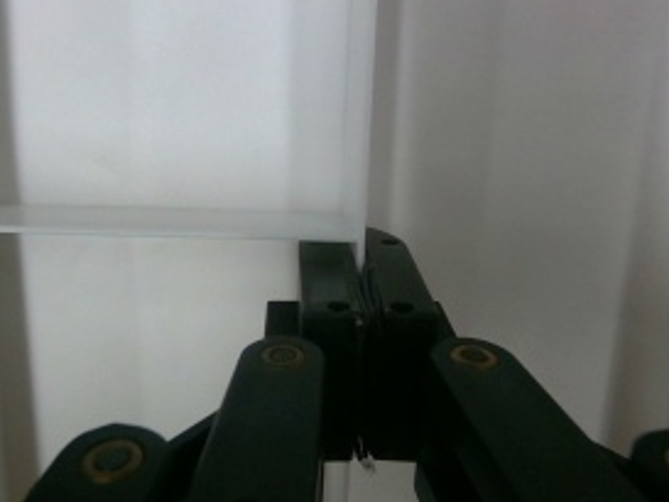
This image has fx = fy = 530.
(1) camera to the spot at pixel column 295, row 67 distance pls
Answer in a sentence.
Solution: From the viewpoint of this photo, the spot at pixel column 295, row 67 is 0.177 m away.
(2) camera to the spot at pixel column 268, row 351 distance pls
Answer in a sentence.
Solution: From the viewpoint of this photo, the spot at pixel column 268, row 351 is 0.079 m away.
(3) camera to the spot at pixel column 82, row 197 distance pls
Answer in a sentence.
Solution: From the viewpoint of this photo, the spot at pixel column 82, row 197 is 0.180 m away.
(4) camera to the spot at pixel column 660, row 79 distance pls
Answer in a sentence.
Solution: From the viewpoint of this photo, the spot at pixel column 660, row 79 is 0.185 m away.
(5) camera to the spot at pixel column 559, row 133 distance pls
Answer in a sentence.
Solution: From the viewpoint of this photo, the spot at pixel column 559, row 133 is 0.186 m away.
